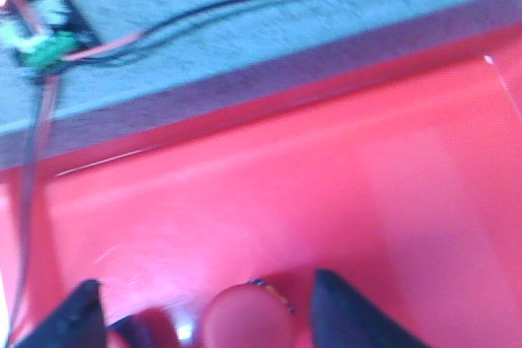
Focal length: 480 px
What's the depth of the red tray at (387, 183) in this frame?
28.0 cm.
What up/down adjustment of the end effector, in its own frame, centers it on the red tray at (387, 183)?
2.9 cm down.
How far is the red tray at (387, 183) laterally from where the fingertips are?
10.1 cm right.
